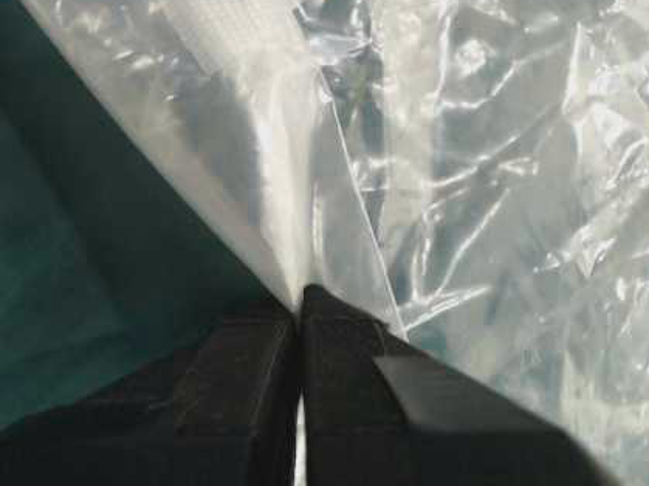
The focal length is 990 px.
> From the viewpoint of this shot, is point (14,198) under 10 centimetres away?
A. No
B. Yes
A
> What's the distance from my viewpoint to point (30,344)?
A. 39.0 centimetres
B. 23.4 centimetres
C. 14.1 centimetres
C
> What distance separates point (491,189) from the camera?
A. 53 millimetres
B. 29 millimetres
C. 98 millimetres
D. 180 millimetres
D
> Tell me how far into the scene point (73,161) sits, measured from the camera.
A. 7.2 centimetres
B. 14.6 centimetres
B
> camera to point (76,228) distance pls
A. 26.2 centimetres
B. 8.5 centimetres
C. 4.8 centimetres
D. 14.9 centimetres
D
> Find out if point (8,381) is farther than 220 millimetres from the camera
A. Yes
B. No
B
